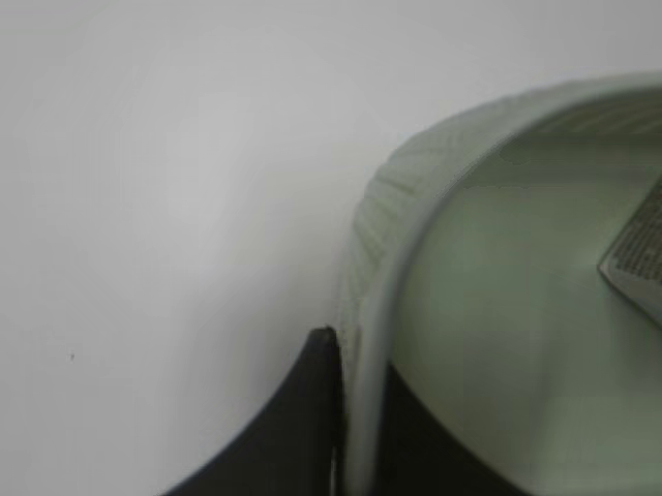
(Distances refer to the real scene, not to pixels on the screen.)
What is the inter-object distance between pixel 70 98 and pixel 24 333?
0.121 m

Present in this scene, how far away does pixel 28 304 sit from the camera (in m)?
0.258

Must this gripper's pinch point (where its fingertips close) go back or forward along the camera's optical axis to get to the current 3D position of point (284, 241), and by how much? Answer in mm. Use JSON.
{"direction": "forward", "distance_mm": 164}

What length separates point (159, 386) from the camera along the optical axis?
0.268 m

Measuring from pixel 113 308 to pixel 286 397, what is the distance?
20.7 cm

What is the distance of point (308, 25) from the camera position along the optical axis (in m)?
0.290

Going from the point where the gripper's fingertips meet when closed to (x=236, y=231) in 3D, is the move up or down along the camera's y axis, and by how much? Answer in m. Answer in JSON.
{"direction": "up", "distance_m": 0.031}

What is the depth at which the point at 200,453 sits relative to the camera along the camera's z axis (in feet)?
0.885

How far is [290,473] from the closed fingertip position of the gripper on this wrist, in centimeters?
5.5

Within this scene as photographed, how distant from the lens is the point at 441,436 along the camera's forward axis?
7.6 centimetres

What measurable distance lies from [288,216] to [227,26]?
0.360 feet

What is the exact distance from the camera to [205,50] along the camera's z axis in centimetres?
28.0

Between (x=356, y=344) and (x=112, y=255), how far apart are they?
199 mm

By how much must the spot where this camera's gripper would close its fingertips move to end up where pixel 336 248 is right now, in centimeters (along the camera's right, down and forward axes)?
(0.1, -2.2, 16.9)

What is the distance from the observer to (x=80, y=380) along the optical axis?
0.261m

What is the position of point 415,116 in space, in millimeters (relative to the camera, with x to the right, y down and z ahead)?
(49, -67, 298)

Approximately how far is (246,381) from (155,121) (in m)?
0.149

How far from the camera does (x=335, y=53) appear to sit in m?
0.292

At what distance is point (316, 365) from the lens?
0.098 meters

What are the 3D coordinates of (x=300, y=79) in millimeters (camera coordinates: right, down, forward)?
(-17, -86, 289)

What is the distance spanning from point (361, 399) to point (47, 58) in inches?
10.22

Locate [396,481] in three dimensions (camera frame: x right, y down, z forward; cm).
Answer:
(0.8, 3.1, 6.4)
